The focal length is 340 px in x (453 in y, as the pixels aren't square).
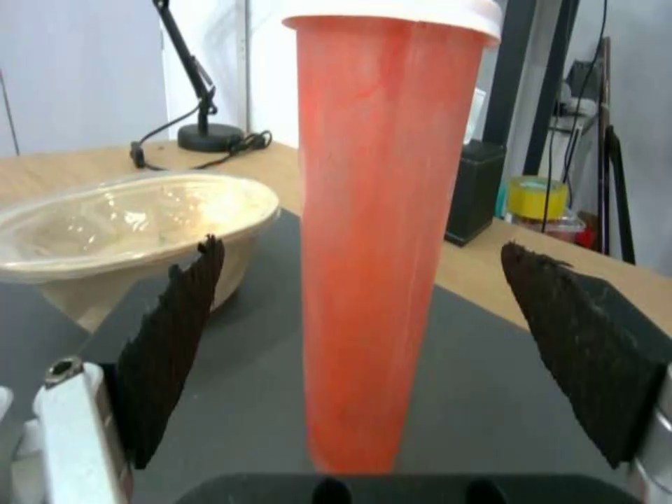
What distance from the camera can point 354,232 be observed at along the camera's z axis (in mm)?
134

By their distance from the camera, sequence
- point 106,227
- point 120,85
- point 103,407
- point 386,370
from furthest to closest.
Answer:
point 120,85
point 106,227
point 386,370
point 103,407

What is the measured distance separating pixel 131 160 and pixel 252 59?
0.401 m

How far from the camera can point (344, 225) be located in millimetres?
134

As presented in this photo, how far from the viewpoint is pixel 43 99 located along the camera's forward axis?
912 millimetres

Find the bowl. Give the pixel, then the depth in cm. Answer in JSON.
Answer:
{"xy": [126, 223], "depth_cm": 31.6}

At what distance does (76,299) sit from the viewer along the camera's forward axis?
0.211m

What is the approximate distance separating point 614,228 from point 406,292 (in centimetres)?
251.4

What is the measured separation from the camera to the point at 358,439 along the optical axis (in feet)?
0.578

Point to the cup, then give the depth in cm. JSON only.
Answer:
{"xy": [378, 232], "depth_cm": 13.3}

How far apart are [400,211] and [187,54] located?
2.583 ft

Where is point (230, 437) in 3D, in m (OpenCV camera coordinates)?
(-0.072, 0.095, 0.229)

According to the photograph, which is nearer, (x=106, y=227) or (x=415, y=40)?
(x=415, y=40)

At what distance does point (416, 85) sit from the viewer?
0.379 feet

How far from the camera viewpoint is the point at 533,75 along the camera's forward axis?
3.346 ft

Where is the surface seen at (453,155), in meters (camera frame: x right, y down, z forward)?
(0.047, -0.028, 0.136)

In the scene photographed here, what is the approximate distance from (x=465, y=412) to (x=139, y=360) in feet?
0.800

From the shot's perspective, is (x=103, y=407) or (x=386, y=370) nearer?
(x=103, y=407)

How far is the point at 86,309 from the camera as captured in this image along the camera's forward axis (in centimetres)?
21.7
